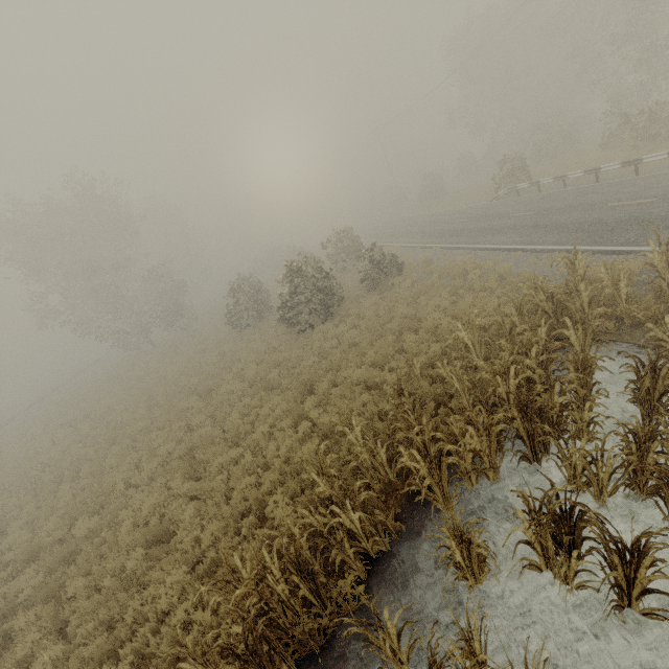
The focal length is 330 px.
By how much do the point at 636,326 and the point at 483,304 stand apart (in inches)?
169

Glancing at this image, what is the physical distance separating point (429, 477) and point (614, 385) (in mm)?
4858

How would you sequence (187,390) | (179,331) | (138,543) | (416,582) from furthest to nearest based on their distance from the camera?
(179,331) → (187,390) → (138,543) → (416,582)

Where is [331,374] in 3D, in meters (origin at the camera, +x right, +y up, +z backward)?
(-0.10, -1.51, -12.53)

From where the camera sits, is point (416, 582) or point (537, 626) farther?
point (416, 582)

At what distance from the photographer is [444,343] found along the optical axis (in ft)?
35.2

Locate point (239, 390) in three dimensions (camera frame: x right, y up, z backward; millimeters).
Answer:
(-4165, -2462, -14727)

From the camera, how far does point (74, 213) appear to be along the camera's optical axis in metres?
29.2

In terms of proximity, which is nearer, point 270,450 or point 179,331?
point 270,450

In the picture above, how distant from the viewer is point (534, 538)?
4.38 metres

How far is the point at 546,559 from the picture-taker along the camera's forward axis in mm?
4422

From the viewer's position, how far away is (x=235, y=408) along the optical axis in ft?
42.8

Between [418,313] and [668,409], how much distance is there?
25.5ft

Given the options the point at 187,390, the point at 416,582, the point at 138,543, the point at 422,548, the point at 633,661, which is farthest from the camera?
the point at 187,390

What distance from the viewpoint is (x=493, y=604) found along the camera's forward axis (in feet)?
15.6

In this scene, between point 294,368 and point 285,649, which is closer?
point 285,649

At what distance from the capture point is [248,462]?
9.35 metres
